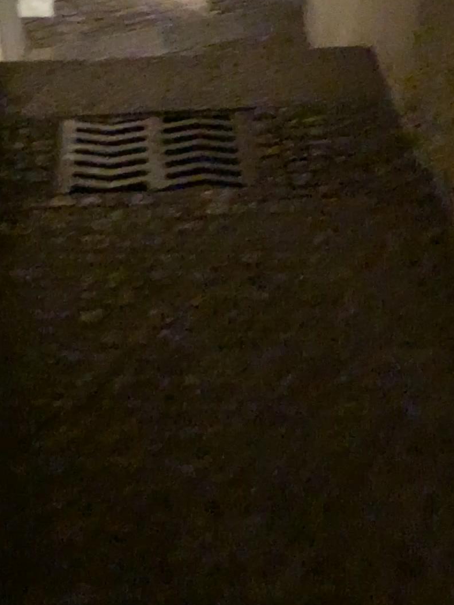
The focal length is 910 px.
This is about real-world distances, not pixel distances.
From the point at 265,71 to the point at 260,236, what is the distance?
2.77ft

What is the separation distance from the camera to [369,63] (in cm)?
269

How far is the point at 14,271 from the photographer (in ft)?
6.54

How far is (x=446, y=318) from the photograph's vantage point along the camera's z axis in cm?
188

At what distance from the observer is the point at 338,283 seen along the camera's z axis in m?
1.98

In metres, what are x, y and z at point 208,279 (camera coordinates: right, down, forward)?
(-0.04, -0.05, 1.99)

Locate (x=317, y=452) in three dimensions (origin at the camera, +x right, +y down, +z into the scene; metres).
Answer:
(0.16, 0.26, 1.62)

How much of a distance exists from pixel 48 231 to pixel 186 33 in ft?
7.87

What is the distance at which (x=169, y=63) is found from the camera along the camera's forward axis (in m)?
2.87

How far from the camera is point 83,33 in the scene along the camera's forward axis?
4348 millimetres

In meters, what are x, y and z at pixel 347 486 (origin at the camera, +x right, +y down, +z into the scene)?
(0.20, 0.31, 1.56)

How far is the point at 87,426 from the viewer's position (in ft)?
5.40

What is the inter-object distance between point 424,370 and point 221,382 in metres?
0.39

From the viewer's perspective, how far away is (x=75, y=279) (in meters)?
1.97

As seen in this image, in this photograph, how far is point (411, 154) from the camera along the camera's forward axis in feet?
7.55
